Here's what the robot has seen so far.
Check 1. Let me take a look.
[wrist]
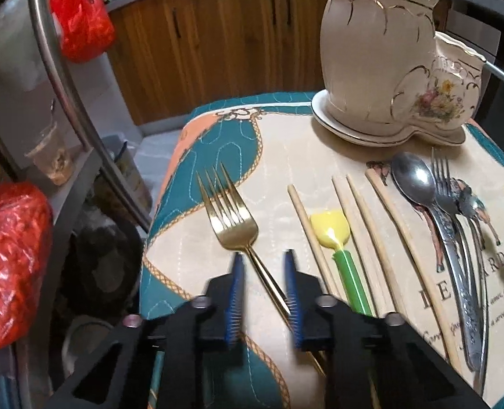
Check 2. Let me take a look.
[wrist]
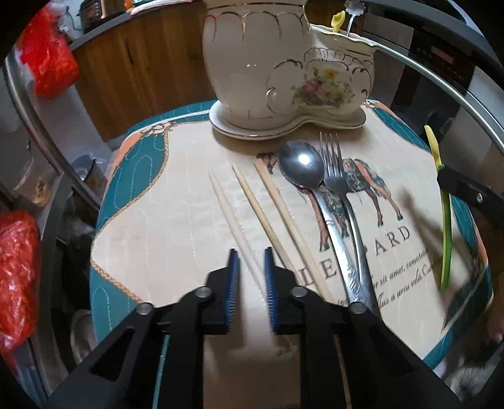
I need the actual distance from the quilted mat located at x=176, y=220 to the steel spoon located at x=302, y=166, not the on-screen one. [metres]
0.111 metres
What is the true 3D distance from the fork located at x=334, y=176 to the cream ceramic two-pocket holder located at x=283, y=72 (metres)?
0.098 metres
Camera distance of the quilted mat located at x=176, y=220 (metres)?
0.143 metres
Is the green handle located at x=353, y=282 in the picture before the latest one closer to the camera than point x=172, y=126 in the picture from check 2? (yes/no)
Yes
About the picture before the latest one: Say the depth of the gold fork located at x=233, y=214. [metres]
0.148 metres
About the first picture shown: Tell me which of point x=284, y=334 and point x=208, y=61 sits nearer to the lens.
Point x=284, y=334
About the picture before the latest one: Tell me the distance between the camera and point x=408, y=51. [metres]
0.093 metres
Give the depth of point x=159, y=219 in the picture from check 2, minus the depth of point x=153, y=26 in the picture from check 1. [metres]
-0.520 metres
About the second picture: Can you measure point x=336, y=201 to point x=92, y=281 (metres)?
0.214 metres
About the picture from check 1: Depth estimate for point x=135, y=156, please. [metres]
1.056 metres
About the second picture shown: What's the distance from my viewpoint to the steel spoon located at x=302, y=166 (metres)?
0.157 metres
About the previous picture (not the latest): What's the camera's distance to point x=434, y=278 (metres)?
0.104 metres
